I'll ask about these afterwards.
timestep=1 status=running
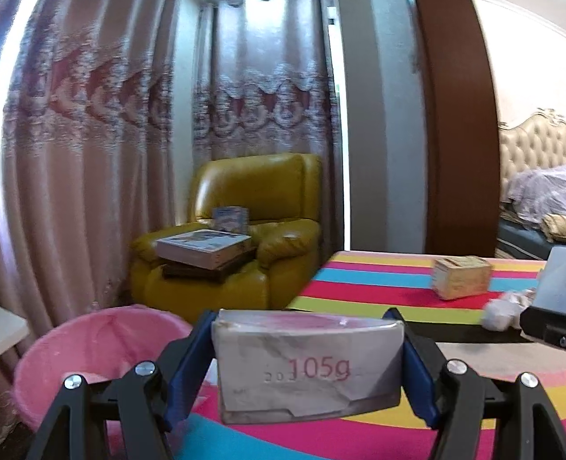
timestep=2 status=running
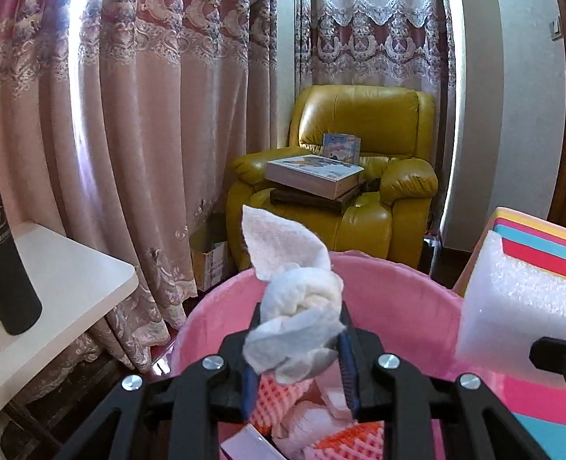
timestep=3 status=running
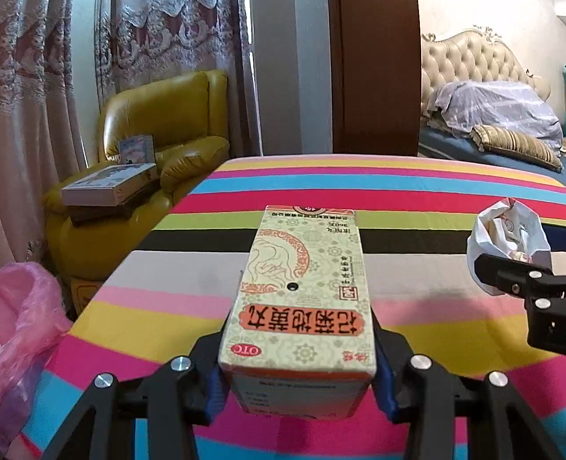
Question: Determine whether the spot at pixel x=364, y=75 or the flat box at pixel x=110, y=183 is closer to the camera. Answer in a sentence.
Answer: The spot at pixel x=364, y=75 and the flat box at pixel x=110, y=183 differ in depth, and the closer of them is the spot at pixel x=364, y=75.

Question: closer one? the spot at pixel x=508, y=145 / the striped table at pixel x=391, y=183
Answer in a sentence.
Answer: Comparing the spot at pixel x=508, y=145 with the striped table at pixel x=391, y=183, the nearer to the camera is the striped table at pixel x=391, y=183.

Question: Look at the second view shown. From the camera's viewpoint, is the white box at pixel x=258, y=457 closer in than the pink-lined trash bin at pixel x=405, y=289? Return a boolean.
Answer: true

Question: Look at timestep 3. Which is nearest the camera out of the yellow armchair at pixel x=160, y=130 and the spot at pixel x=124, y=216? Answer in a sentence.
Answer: Looking at the yellow armchair at pixel x=160, y=130 and the spot at pixel x=124, y=216, the camera sits closer to the spot at pixel x=124, y=216.

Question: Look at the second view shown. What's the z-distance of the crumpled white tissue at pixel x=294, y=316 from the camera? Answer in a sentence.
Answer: The estimated depth of the crumpled white tissue at pixel x=294, y=316 from the camera is 3.5 inches.

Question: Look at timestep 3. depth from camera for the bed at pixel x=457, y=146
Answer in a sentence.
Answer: The bed at pixel x=457, y=146 appears at a camera distance of 49.7 inches.

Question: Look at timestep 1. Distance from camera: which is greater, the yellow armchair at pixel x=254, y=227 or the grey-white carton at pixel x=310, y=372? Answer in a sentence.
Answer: Depth comparison of the yellow armchair at pixel x=254, y=227 and the grey-white carton at pixel x=310, y=372: the farther is the yellow armchair.

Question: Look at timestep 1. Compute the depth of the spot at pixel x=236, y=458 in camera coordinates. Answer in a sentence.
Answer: The distance between the lens and the spot at pixel x=236, y=458 is 5.9 inches.

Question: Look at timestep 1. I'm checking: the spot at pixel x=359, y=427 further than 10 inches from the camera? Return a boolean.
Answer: false

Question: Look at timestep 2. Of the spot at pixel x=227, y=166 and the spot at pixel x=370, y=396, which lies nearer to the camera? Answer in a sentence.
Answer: Depth-wise, of the spot at pixel x=227, y=166 and the spot at pixel x=370, y=396, the nearer is the spot at pixel x=370, y=396.

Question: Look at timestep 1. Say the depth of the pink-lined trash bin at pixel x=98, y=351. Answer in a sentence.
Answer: From the lens, the pink-lined trash bin at pixel x=98, y=351 is about 12.1 inches away.

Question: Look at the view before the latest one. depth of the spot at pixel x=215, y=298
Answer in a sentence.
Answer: The photo places the spot at pixel x=215, y=298 at a depth of 9.0 inches.

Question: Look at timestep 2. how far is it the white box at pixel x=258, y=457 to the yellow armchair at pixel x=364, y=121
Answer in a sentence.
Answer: Between the white box at pixel x=258, y=457 and the yellow armchair at pixel x=364, y=121, the distance is 59.3 inches.

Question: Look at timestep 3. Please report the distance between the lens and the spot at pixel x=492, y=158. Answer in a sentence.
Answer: From the look of it, the spot at pixel x=492, y=158 is 40.6 inches from the camera.

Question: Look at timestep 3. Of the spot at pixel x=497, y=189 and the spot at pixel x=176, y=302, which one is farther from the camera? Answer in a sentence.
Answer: When the spot at pixel x=176, y=302 and the spot at pixel x=497, y=189 are compared by camera distance, the farther is the spot at pixel x=497, y=189.

